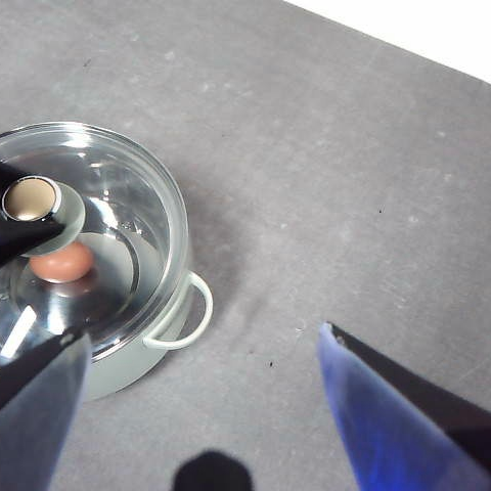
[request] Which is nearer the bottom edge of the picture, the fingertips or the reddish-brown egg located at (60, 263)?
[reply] The fingertips
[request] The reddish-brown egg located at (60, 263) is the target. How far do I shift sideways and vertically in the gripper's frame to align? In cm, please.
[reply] 13.8cm left, 10.5cm down
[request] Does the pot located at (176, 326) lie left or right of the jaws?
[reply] Left
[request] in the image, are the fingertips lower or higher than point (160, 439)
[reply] Higher
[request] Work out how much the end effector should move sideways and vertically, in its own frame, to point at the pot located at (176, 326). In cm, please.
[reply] 2.6cm left, 15.3cm down
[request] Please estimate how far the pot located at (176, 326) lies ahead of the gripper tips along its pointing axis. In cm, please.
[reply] 25.4cm
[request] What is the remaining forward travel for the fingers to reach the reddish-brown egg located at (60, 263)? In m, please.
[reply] 0.292m
